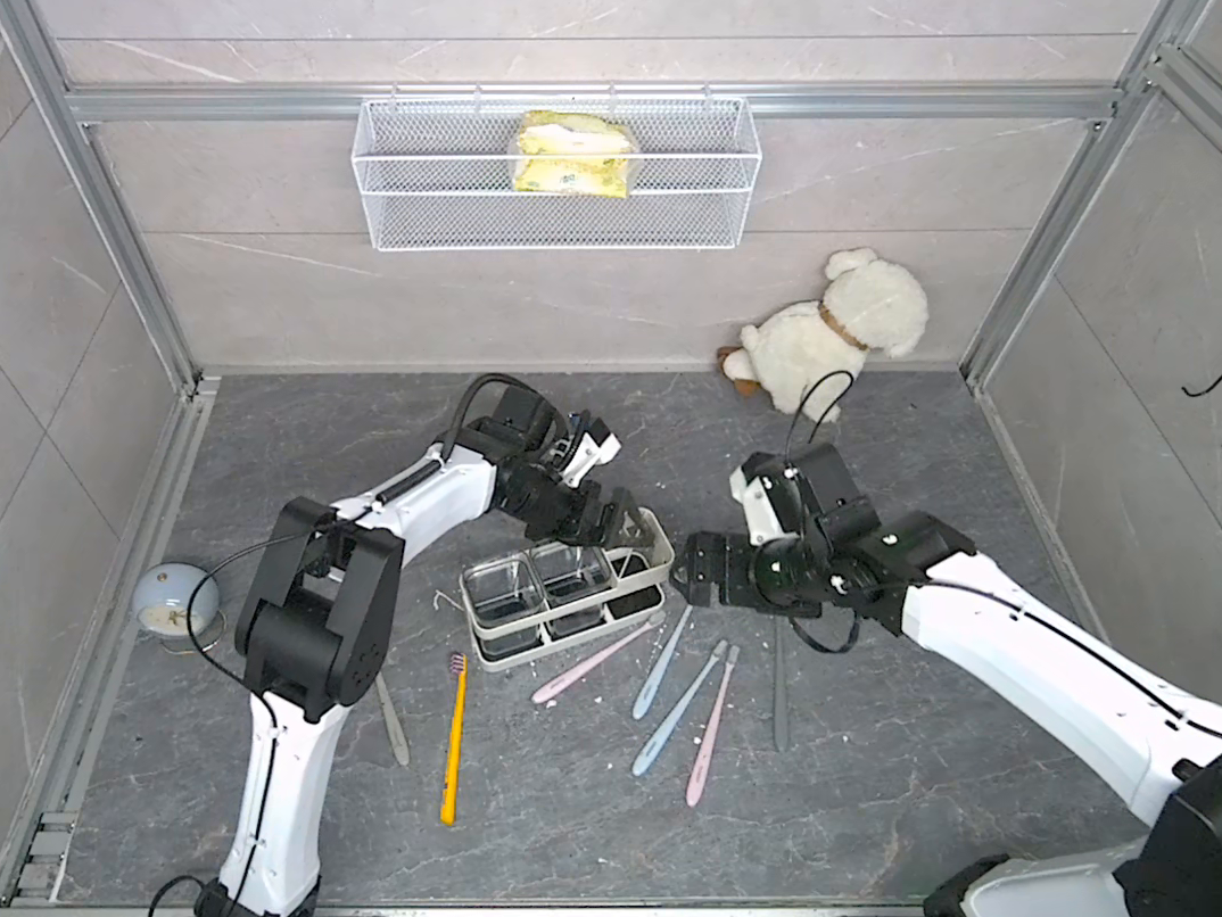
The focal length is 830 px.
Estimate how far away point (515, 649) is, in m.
0.932
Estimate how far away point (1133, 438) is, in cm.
96.4
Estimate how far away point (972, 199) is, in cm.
105.5
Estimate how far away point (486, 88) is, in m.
0.931
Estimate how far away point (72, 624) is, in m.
1.004
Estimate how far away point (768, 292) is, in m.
1.159
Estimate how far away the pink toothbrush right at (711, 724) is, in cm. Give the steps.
Real size ~ 17.8 cm
Opposite edges: (688, 802), (734, 645)
Size in pixels = sqrt((734 - 688)**2 + (802 - 645)**2) = 164 px
Depth = focal length * real size / size in pixels = 830 * 17.8 / 164 = 90.1 cm
